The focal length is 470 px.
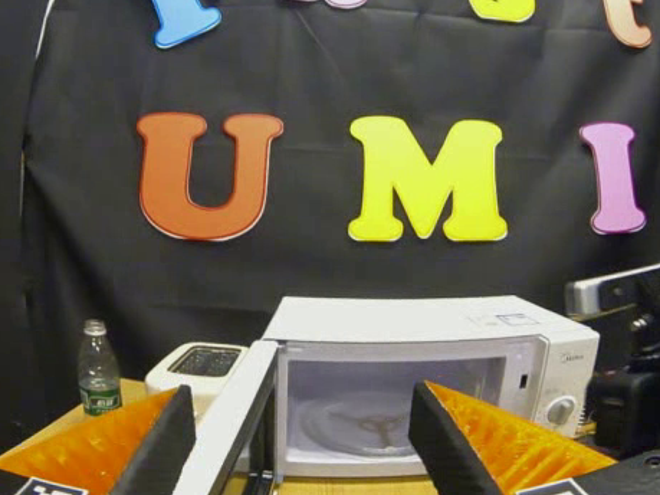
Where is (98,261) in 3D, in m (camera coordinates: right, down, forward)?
(-0.458, 0.043, 0.833)

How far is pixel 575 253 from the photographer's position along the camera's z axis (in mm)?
898

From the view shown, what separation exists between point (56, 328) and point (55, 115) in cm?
50.9

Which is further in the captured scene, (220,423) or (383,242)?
(383,242)

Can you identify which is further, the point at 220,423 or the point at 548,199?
the point at 548,199

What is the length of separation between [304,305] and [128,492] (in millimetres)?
583

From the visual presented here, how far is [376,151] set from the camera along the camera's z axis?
35.75 inches

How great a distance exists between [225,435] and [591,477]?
23.1 cm

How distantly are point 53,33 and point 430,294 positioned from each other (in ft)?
3.430

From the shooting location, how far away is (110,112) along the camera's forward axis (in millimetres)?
845

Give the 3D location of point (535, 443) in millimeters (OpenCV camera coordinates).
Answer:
(58, 65, 110)

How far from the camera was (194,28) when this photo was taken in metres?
0.878

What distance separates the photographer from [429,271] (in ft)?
2.982

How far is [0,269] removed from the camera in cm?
73.0

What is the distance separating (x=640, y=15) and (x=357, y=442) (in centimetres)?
133.3

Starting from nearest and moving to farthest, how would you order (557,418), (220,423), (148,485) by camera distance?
(148,485) → (220,423) → (557,418)

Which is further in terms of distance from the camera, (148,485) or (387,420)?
(387,420)

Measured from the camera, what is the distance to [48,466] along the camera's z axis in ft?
0.285

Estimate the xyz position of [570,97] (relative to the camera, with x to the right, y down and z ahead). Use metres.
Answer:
(0.557, -0.370, 0.896)

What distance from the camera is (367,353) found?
48.1 centimetres

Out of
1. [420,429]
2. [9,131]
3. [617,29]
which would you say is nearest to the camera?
[420,429]

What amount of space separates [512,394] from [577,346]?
100mm

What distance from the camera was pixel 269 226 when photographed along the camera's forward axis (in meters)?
0.891
